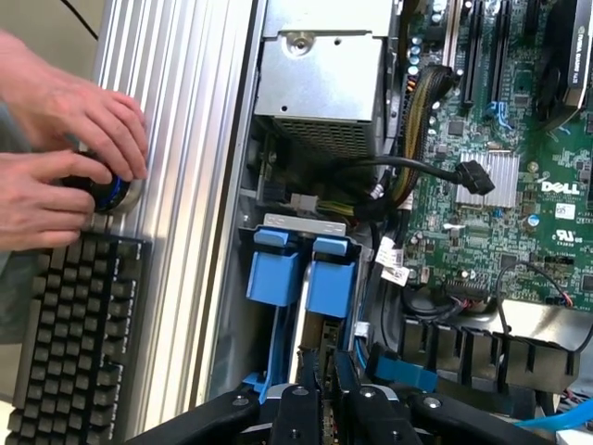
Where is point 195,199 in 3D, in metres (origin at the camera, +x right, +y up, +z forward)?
(-0.107, 0.029, 0.386)

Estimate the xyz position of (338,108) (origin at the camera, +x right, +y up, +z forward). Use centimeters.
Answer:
(2.1, 5.9, 18.2)

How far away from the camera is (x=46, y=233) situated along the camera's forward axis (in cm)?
31.9

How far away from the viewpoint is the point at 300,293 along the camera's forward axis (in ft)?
0.657

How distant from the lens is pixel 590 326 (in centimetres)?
28.5

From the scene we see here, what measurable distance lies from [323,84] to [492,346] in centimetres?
18.5

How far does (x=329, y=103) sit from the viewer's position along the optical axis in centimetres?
18.4

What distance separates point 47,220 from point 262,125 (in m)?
0.227

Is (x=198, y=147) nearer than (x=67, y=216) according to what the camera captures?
No

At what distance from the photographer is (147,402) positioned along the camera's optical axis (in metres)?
0.377

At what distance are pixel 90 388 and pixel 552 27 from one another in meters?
0.505

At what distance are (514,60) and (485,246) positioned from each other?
15.7 centimetres

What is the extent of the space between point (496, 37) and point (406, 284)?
221mm

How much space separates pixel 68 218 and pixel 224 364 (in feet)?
0.704

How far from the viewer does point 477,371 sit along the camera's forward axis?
22.1 centimetres

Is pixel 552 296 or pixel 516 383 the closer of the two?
pixel 516 383

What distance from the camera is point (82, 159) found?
321 millimetres

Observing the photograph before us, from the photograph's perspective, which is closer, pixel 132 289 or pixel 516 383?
pixel 516 383

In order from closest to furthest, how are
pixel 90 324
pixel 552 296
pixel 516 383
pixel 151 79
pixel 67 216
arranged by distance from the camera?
1. pixel 516 383
2. pixel 552 296
3. pixel 67 216
4. pixel 90 324
5. pixel 151 79

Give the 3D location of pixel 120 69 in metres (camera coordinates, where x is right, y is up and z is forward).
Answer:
(-0.205, 0.183, 0.423)

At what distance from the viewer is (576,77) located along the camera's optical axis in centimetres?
22.6

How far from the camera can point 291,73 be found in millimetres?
190

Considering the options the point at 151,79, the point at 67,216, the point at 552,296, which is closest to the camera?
the point at 552,296
